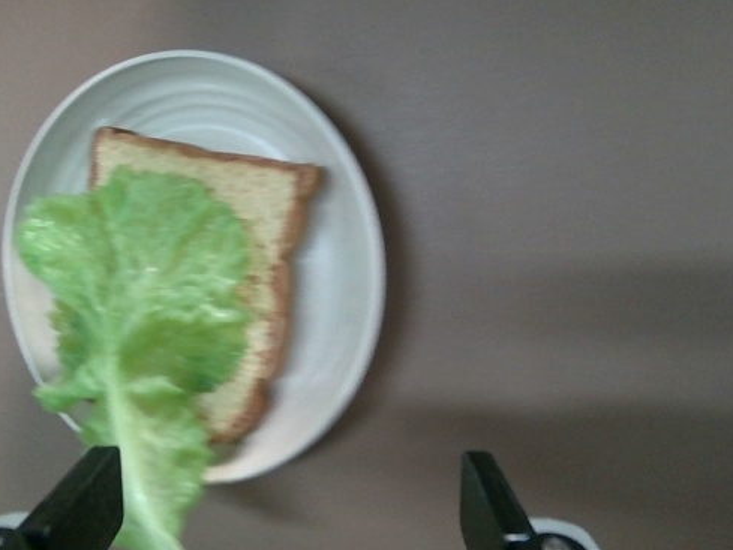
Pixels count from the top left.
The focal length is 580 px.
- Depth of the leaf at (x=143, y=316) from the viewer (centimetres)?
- about 23.3 centimetres
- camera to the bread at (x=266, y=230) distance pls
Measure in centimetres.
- about 24.8 centimetres
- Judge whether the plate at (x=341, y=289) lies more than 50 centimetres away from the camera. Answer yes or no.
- no
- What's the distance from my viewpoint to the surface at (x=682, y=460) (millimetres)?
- about 238 millimetres
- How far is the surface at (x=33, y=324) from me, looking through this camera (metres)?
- about 0.286 metres
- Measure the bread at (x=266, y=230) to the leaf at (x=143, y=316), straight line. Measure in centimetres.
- about 6.2 centimetres
